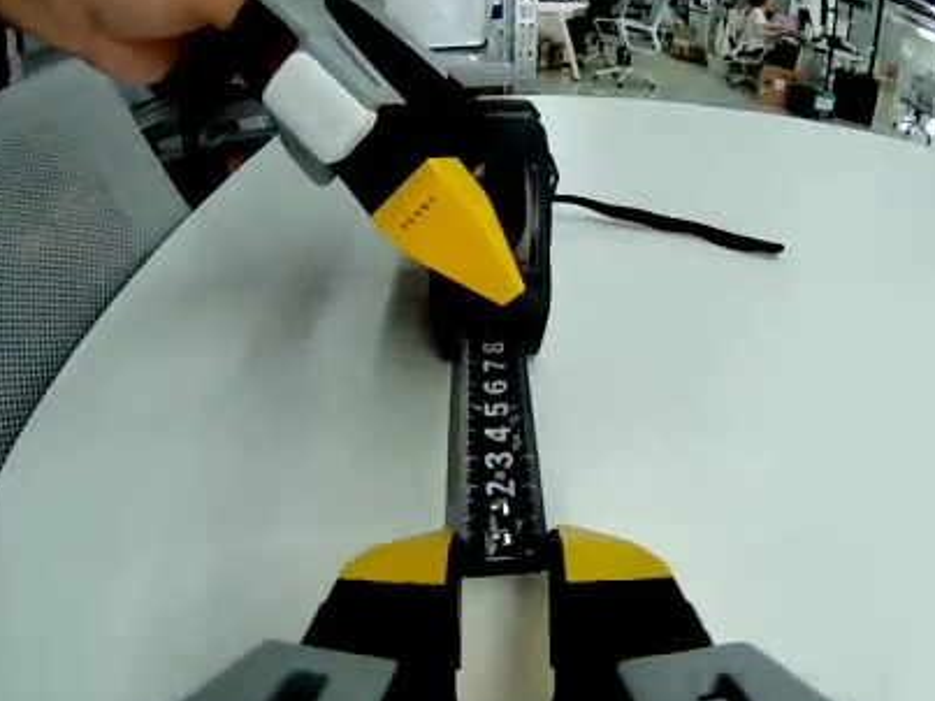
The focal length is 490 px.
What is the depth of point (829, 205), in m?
0.32
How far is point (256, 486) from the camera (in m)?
0.14
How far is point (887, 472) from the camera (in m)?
0.14
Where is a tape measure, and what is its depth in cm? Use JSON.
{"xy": [499, 525], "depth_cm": 11.8}
